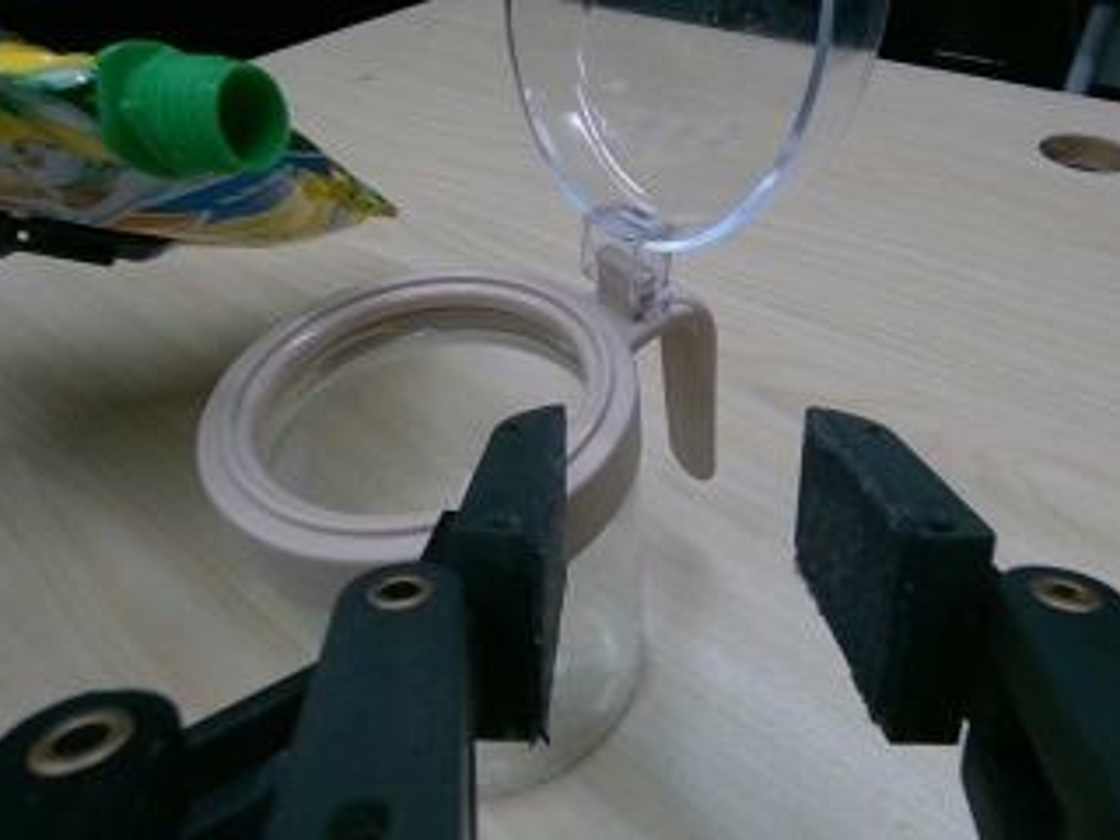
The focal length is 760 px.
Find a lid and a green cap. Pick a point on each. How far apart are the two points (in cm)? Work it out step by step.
Lid: pixel (687, 96), depth ≈ 14.7 cm
Green cap: pixel (190, 110), depth ≈ 11.3 cm
Offset across the image ≈ 7.9 cm
Depth offset = 14.7 − 11.3 = 3.4 cm
Straight-line distance = √(offset across the image² + depth offset²) = √(7.9² + 3.4²) = 8.6 cm
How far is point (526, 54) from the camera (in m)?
0.15
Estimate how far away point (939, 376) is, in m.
0.28
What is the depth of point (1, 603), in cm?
22.0
